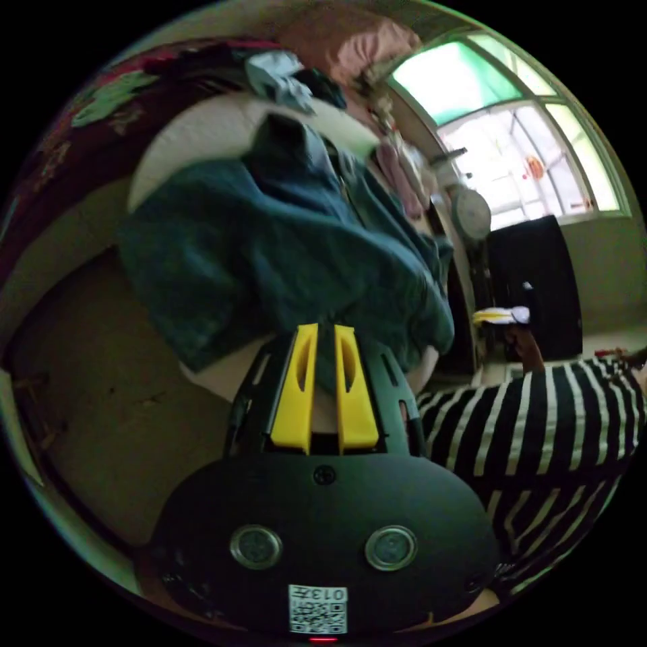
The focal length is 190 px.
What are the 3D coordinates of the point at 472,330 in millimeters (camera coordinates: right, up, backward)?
(788, -8, -837)

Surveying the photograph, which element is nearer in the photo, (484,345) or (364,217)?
(364,217)

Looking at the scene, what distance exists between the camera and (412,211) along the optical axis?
52.4 cm

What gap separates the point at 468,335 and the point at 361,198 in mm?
884

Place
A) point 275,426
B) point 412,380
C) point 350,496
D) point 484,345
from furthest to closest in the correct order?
point 484,345
point 412,380
point 275,426
point 350,496

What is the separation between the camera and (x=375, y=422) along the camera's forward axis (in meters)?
0.067

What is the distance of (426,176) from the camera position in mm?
530

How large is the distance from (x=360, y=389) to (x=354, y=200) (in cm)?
39.6

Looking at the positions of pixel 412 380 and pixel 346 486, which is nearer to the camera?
pixel 346 486

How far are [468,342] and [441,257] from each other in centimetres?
56.3

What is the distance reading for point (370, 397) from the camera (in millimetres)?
78

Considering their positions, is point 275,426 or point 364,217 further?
point 364,217

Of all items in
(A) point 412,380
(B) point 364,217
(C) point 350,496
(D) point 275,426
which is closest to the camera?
(C) point 350,496

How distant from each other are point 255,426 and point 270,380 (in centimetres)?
2.3

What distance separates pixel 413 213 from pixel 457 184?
0.820m

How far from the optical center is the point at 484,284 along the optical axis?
87.8cm

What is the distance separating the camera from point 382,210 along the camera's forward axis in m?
0.367

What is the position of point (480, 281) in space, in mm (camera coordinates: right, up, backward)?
(925, 285, -884)

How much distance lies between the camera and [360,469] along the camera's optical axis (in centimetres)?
4.7

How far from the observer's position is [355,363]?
0.092 meters

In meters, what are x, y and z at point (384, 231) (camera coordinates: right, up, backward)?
(0.130, 0.217, -0.378)

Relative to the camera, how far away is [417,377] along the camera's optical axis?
1.655ft
